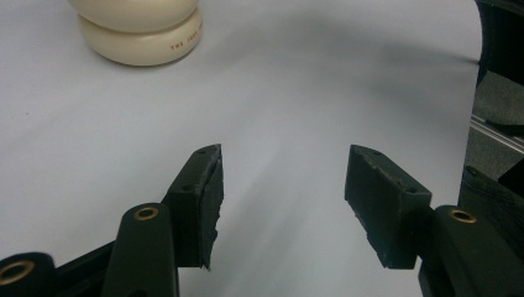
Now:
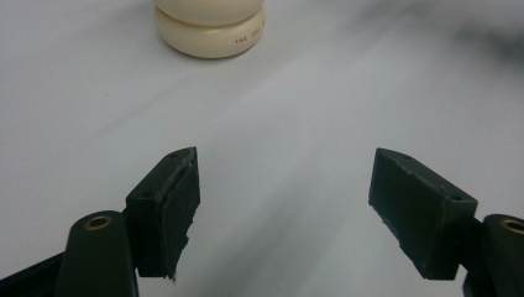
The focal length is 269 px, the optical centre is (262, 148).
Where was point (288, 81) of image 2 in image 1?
[231, 84]
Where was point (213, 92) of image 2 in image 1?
[152, 101]
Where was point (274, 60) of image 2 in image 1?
[216, 63]
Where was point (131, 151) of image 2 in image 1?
[64, 173]
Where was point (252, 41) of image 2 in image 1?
[190, 46]
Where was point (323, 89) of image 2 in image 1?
[266, 90]
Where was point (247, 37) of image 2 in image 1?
[184, 42]
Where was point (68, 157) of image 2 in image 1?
out of view
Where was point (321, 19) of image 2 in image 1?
[261, 19]
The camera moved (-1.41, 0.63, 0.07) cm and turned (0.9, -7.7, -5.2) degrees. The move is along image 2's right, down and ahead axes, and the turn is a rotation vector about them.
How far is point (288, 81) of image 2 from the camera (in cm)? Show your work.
Same point in image 1: (231, 84)
Lens distortion: small
Without the rotation = (231, 84) rotated by (-0.9, 7.7, 5.2) degrees = (273, 88)
Disparity in x = 273 - 288 = -15 px
Pixels from centre = 273 - 262 = 11 px
Depth = (focal length * move right - pixels from centre * move ahead) / disparity = (269 * (-1.41) - 11 * 0.07) / (-15) = (-379.29 - 0.77) / (-15) = -380.06 / (-15) = 25.3 cm
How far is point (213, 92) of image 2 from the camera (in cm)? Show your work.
Same point in image 1: (152, 101)
Lens distortion: small
Without the rotation = (152, 101) rotated by (-0.9, 7.7, 5.2) degrees = (197, 100)
Disparity in x = 197 - 213 = -16 px
Pixels from centre = 197 - 262 = -65 px
Depth = (focal length * move right - pixels from centre * move ahead) / disparity = (269 * (-1.41) - (-65) * 0.07) / (-16) = (-379.29 - (-4.55)) / (-16) = -374.74 / (-16) = 23.4 cm
